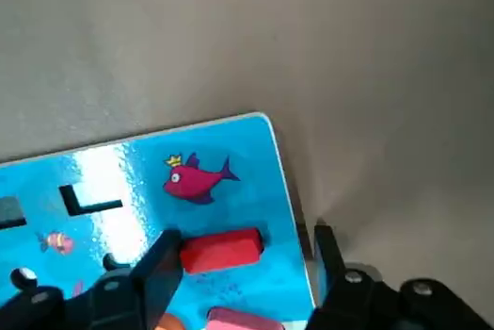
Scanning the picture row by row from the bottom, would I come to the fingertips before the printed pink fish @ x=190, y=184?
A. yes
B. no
A.
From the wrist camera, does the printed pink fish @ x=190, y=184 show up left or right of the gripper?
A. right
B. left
B.
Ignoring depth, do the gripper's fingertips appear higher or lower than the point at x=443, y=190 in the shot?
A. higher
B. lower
B.
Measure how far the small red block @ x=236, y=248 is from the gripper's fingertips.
1.0 centimetres
